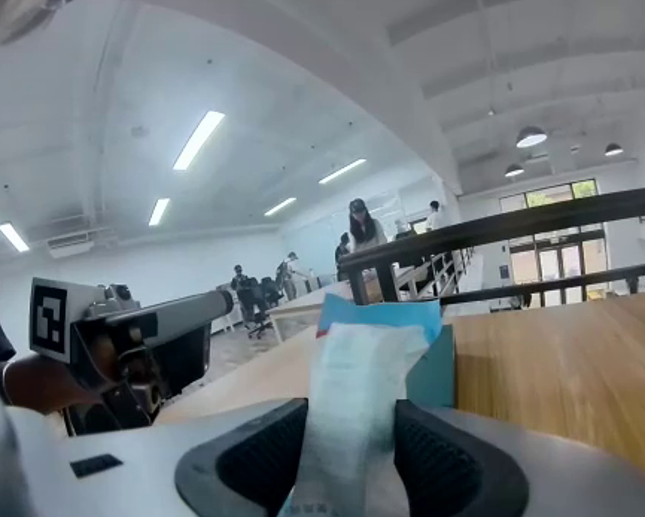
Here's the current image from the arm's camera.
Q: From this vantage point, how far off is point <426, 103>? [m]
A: 3.73 meters
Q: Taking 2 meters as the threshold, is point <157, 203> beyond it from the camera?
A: yep
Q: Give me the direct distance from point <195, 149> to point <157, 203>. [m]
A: 1.73 meters
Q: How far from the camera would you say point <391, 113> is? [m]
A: 2.17 meters
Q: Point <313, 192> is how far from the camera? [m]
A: 7.40 meters
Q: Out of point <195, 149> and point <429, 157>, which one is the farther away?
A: point <429, 157>
